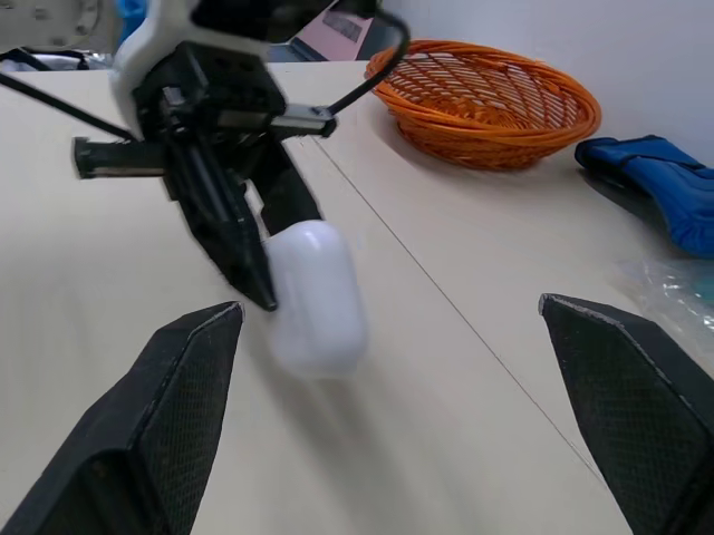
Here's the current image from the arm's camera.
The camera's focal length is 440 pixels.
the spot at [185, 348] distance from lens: 7.3 centimeters
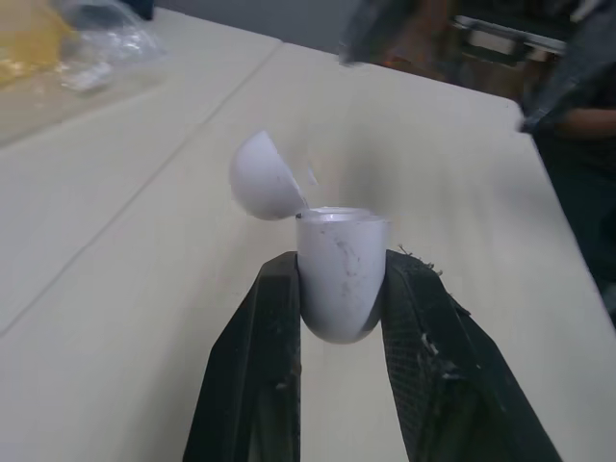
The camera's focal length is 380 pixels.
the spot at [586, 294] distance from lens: 28.6 centimeters
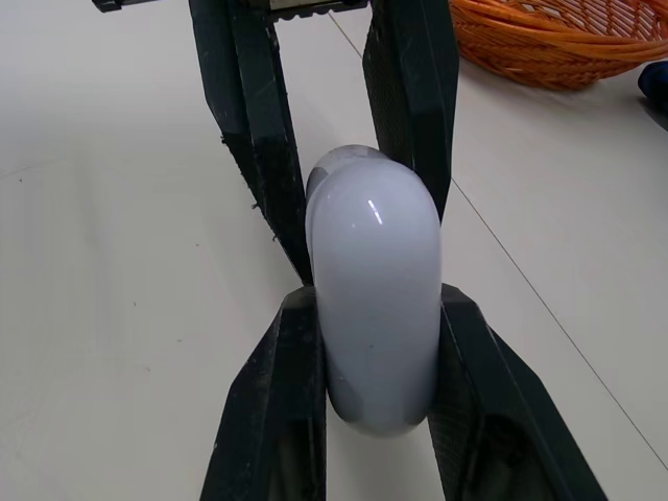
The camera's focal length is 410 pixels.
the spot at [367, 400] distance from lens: 6.9 centimeters
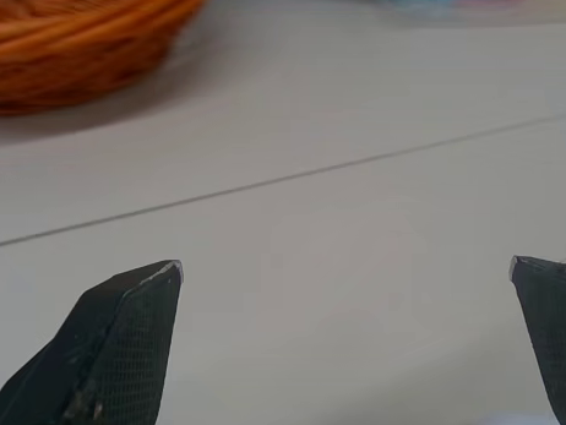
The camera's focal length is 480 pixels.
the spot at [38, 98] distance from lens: 29.3 centimeters
